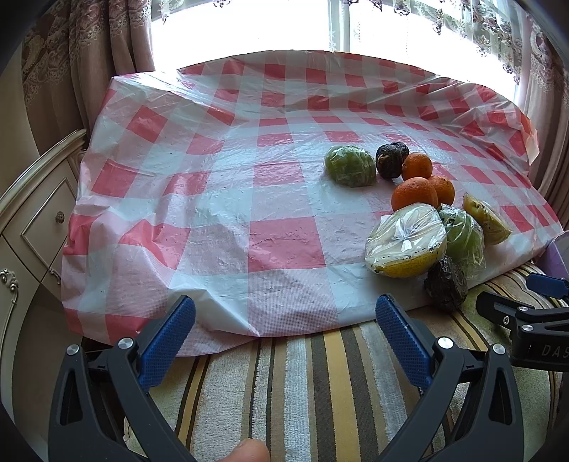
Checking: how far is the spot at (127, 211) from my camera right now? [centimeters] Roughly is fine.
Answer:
Roughly 20 cm from the viewpoint.
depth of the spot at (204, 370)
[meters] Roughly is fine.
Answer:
0.11 m.
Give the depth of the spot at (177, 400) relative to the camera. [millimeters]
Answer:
88 mm or so.
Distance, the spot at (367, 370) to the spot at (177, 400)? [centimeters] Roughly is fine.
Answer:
My estimate is 11 cm.
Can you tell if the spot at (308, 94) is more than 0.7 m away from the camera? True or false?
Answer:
false
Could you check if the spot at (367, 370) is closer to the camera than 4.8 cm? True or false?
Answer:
false
